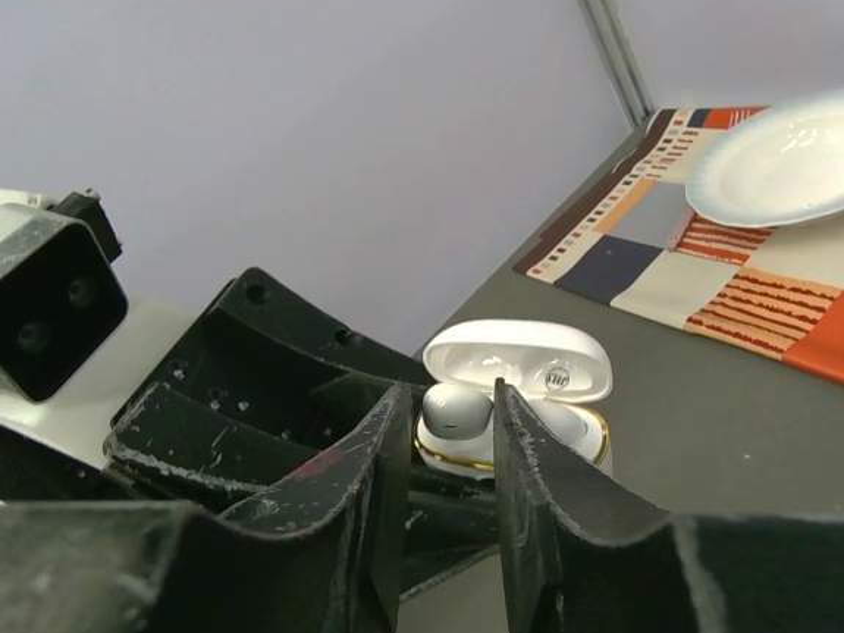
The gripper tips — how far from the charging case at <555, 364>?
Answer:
The gap is 2.8 centimetres.
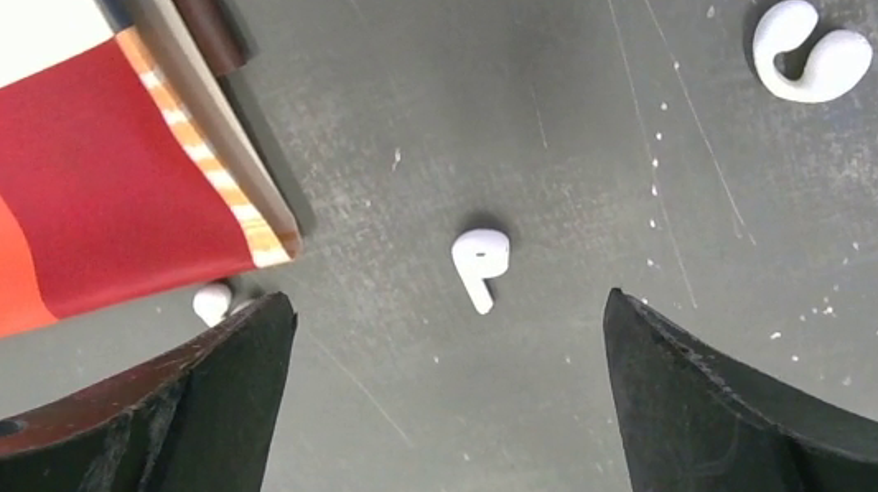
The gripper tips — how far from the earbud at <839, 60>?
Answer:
The gap is 11.3 centimetres.
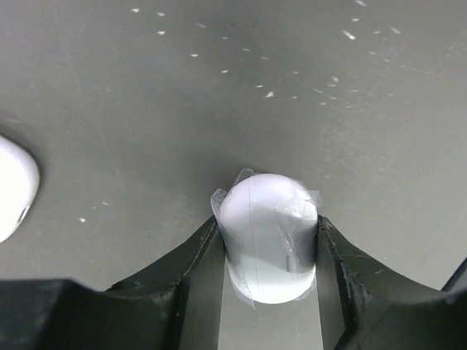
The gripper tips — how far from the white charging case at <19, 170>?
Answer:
The gap is 11.0 centimetres.
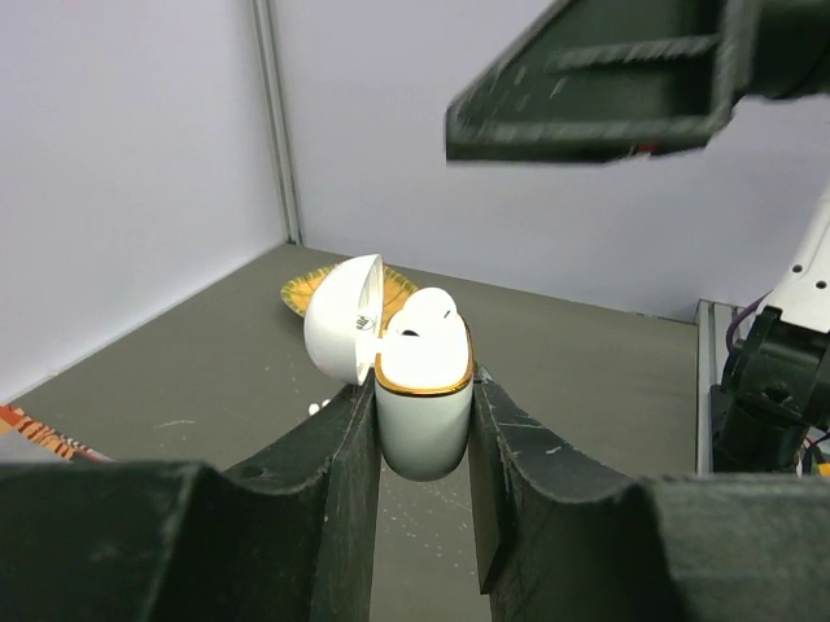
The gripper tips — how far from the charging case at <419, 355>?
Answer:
The gap is 3.7 centimetres.
